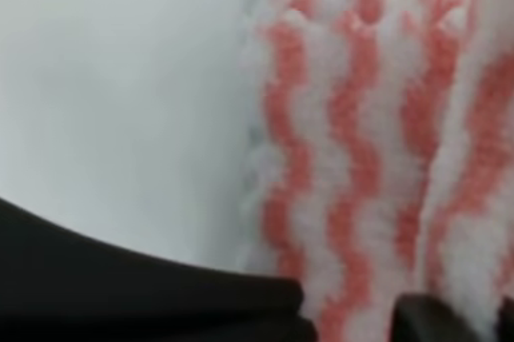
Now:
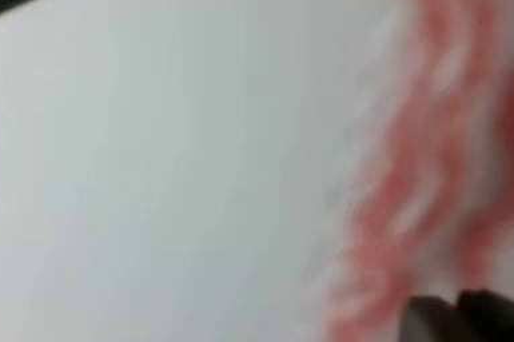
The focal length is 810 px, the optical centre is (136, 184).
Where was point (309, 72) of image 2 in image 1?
[199, 258]
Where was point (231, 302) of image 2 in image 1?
out of view
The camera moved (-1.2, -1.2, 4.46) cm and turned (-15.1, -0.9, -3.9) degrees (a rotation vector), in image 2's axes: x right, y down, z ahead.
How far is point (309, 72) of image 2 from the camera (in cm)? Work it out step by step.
In image 1: (199, 258)
Lens distortion: small
Without the rotation = (199, 258) rotated by (15.1, 0.9, 3.9) degrees = (215, 48)
Parallax in x = 215 - 309 = -94 px
Pixels from centre = 215 - 136 = 79 px
Depth = (focal length × move right - pixels from centre × move ahead) / parallax = (810 × (-1.2) - 79 × 4.46) / (-94) = (-972 - 352.34) / (-94) = -1324.34 / (-94) = 14.1 cm
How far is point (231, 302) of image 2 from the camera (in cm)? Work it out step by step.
In image 1: out of view, so can't triangulate
Estimated depth ≈ 16.3 cm
